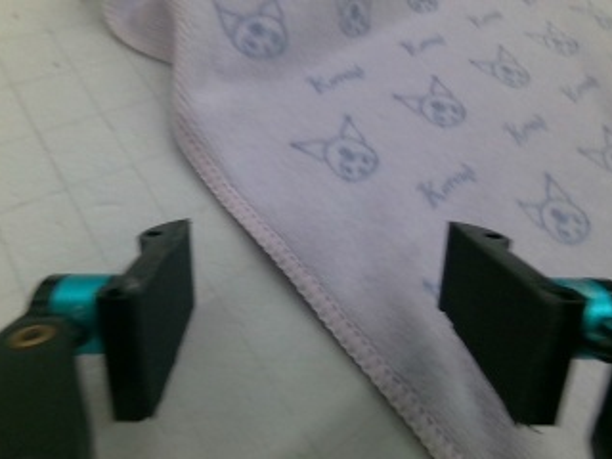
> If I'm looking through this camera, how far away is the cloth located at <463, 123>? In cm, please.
Approx. 17.6cm.
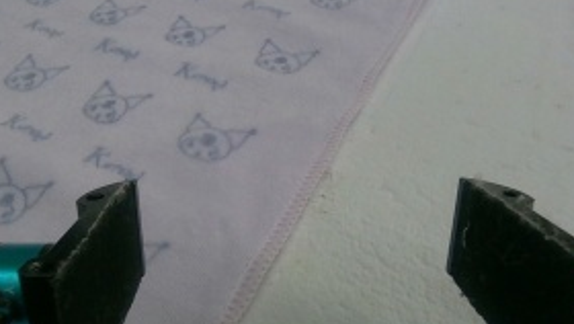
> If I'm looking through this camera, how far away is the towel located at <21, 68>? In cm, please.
Approx. 22.0cm.
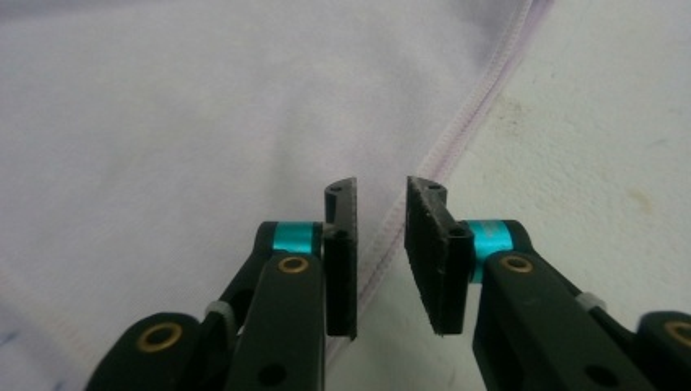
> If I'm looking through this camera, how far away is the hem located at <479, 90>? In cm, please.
Approx. 16.5cm.
